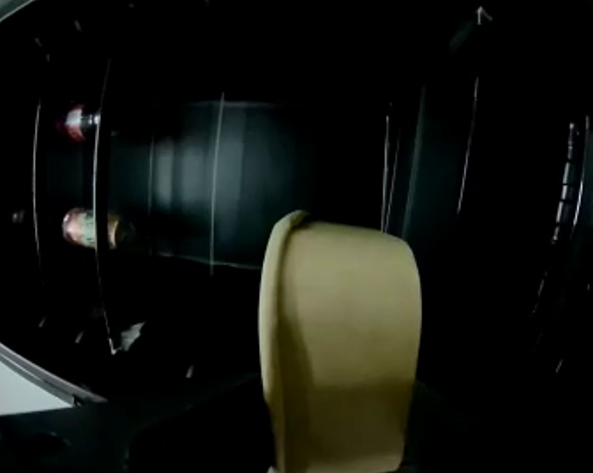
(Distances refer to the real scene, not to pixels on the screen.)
Question: Measure point (x=567, y=193) to point (x=405, y=406), straight line. A rough figure will do.
Answer: roughly 34 cm

Question: Point to the open mini fridge, then give the depth in centimetres. It may not be in the frame, in which case answer None.
Answer: (x=307, y=92), 41 cm

Question: What's the distance to point (x=343, y=337) from the camera position? A rough figure will do.
Answer: roughly 8 cm

